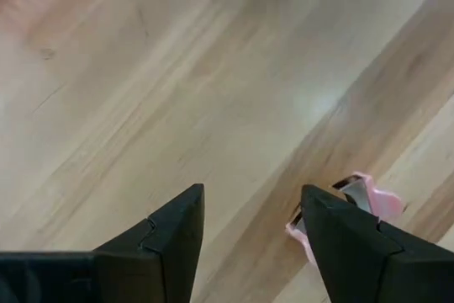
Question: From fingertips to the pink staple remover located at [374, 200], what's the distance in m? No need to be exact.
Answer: 0.06 m.

